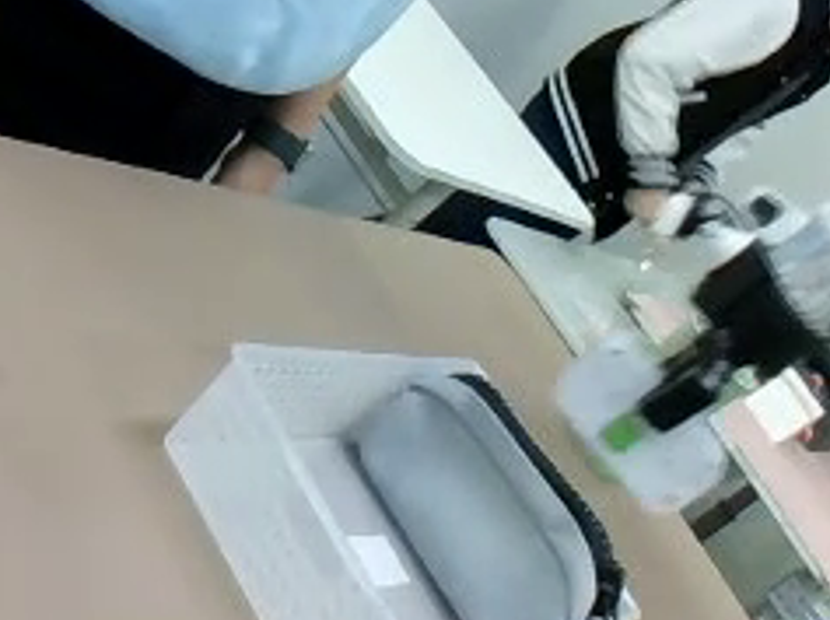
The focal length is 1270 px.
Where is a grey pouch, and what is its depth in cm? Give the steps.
Pixel: (520, 555)
Edges: (435, 583), (574, 495)
Span in pixels = √((574 − 435)² + (583 − 495)²) = 165 px
Physical span ≈ 10.2 cm
Distance from the camera = focal length × physical span ÷ span in pixels = 1270 × 10.2 ÷ 165 = 78.5 cm
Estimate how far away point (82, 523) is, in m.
0.586
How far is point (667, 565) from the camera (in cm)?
109.7
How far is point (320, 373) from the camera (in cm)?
72.7
